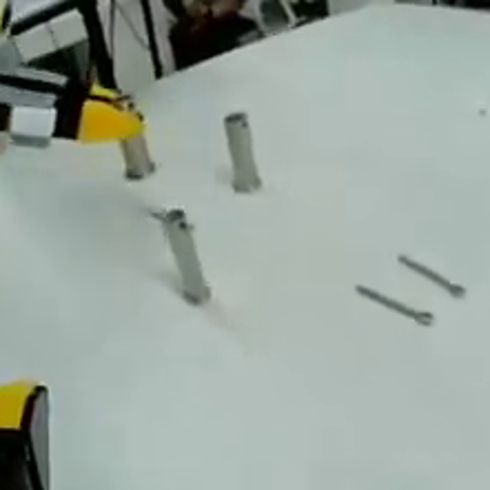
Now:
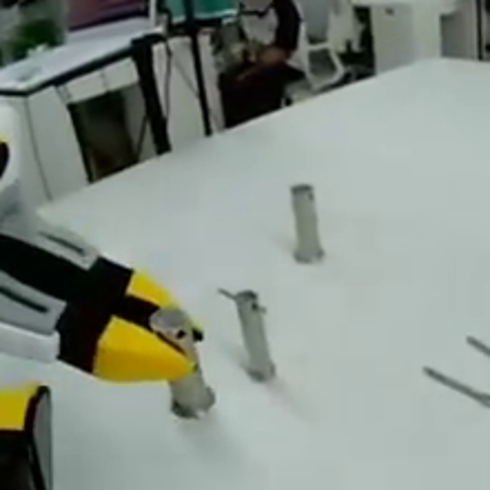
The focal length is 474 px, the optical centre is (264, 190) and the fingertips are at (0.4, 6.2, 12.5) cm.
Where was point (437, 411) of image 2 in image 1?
[371, 330]
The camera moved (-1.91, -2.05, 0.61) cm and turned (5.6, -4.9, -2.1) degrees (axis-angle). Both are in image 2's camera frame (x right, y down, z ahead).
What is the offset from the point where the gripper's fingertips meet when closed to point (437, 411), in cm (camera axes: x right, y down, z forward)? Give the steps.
Match in image 1: (371, 330)
Lens distortion: too large to triangulate
Depth ≈ 23.3 cm
Right of the camera ≈ 9.7 cm
Down from the camera ≈ 12.4 cm
Offset = (right, down, depth) - fingertips = (9.7, 12.4, 23.3) - (0.4, 6.2, 12.5) = (9.3, 6.2, 10.8) cm
Between the fingers? no
